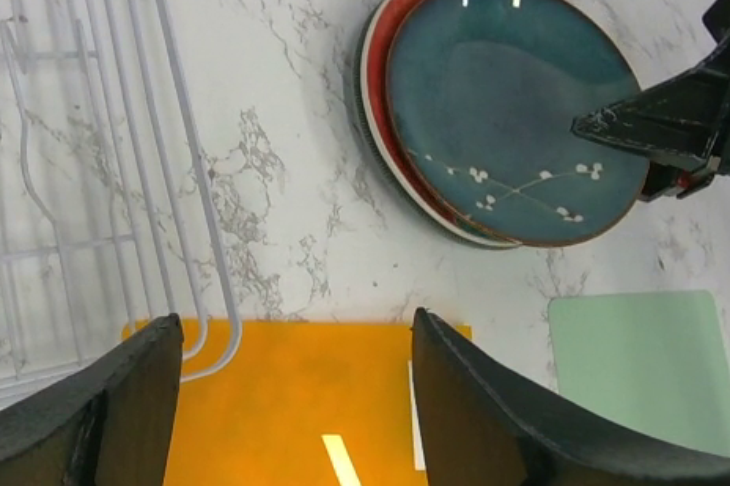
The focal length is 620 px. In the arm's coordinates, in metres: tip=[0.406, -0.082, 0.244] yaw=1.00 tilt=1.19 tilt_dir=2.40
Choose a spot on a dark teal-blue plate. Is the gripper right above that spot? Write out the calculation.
Dark teal-blue plate: pixel (497, 62)
Spot straight below the gripper: (139, 384)
Offset right in the image ≈ 0.259 m
Offset up in the image ≈ 0.258 m
Image right, in the arm's axes = (cos(yaw), sin(yaw)) = (cos(1.00), sin(1.00)) = (0.540, 0.841)
Image up, in the arm's axes = (-sin(yaw), cos(yaw)) = (-0.841, 0.540)
Move = offset right · image right + offset up · image up = 0.259 · (0.540, 0.841) + 0.258 · (-0.841, 0.540) = (-0.077, 0.357) m
Goal = tip + move = (0.406, -0.082) + (-0.077, 0.357) = (0.329, 0.275) m
Distance to move = √((-0.077)² + 0.357²) = 0.365 m
Lined up (within 0.02 m)? 0.365 ≥ 0.02, so no
